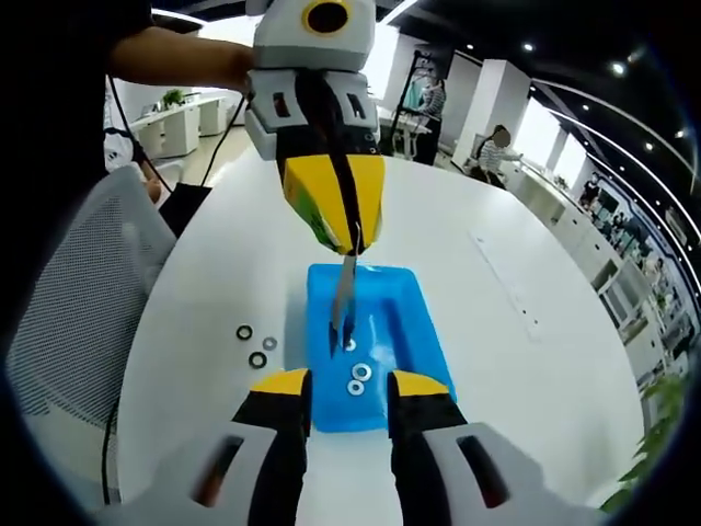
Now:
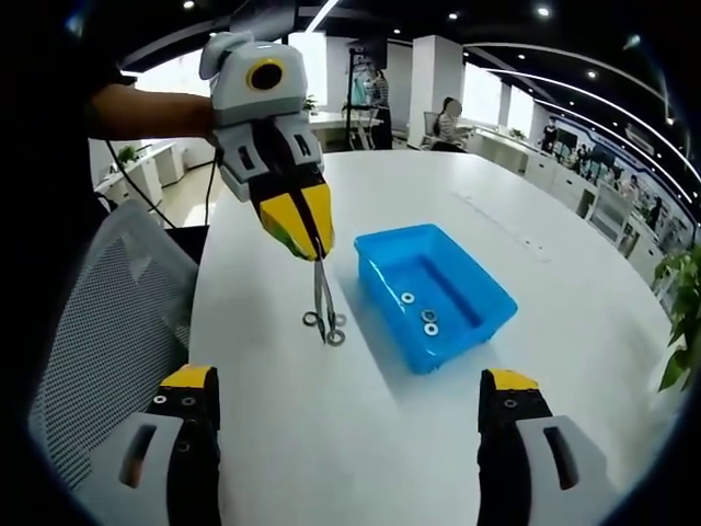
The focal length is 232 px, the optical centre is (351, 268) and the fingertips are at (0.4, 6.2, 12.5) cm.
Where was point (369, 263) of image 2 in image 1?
[316, 297]
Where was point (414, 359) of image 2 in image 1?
[317, 415]
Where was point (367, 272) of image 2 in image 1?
[312, 305]
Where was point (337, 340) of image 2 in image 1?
[259, 363]
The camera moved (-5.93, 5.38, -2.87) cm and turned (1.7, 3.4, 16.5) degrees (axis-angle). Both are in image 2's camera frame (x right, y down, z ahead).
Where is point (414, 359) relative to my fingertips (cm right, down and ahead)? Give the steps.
Same point in image 1: (317, 415)
Lens distortion: too large to triangulate
Depth by eye ~ 19.3 cm
Right of the camera ~ 5.7 cm
Down from the camera ~ 8.3 cm
From the fingertips = (right, down, depth) - fingertips = (5.7, 8.3, 19.3) - (0.4, 6.2, 12.5) = (5.3, 2.1, 6.8) cm
If I closed now, would that point be between the fingertips? no
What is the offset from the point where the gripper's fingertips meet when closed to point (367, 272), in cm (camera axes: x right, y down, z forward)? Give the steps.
Same point in image 1: (312, 305)
Lens distortion: small
With the camera's turn undone = (312, 305) rotated by (-1.7, -3.4, -16.5) degrees = (311, 324)
Parallax in x = 311 - 367 = -56 px
Pixels from centre = 311 - 351 = -40 px
Depth = (focal length * move right - pixels from centre * move ahead) / parallax = (232 * (-5.93) - (-40) * (-2.87)) / (-56) = (-1375.76 - 114.8) / (-56) = -1490.56 / (-56) = 26.6 cm
Right of the camera = (x - centre x) * depth / focal length = (367 - 351) * 26.6 / 232 = 1.8 cm
Down from the camera = (y - centre y) * depth / focal length = (272 - 268) * 26.6 / 232 = 0.5 cm
From the fingertips = (right, down, depth) - fingertips = (1.8, 0.5, 26.6) - (0.4, 6.2, 12.5) = (1.4, -5.7, 14.1) cm
If I closed now, would that point be between the fingertips? no
